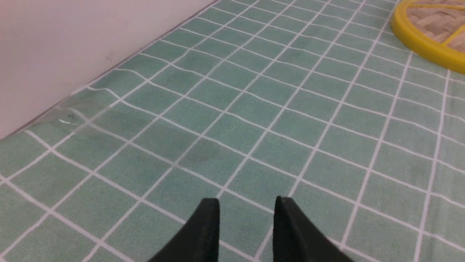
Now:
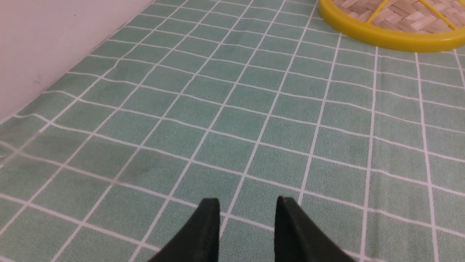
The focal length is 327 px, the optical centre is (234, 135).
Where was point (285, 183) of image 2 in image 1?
[340, 194]
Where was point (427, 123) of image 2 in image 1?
out of view
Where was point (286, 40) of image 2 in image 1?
[353, 51]
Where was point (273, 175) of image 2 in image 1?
[329, 184]
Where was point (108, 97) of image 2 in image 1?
[175, 84]
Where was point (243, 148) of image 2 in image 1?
[300, 152]
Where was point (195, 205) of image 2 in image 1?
[248, 200]
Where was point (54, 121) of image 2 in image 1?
[124, 99]
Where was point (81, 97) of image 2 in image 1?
[151, 80]
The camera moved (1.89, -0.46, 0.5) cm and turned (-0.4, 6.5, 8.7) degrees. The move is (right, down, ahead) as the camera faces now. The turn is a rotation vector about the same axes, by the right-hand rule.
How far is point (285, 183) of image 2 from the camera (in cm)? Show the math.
Match in image 1: (340, 194)
Lens distortion: small
Corrected for the turn = (340, 194) rotated by (0.4, -6.5, -8.7) degrees = (308, 176)
Disparity in x = 308 - 285 = 23 px
Pixels from centre = 308 - 234 = 74 px
Depth = (focal length * move right - pixels from centre * move ahead) / disparity = (327 * 1.89 - 74 * 0.5) / 23 = (618.03 - 37) / 23 = 581.03 / 23 = 25.3 cm
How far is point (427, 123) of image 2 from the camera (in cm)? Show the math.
Match in image 1: out of view, so can't triangulate
Depth by eye ~ 31.7 cm
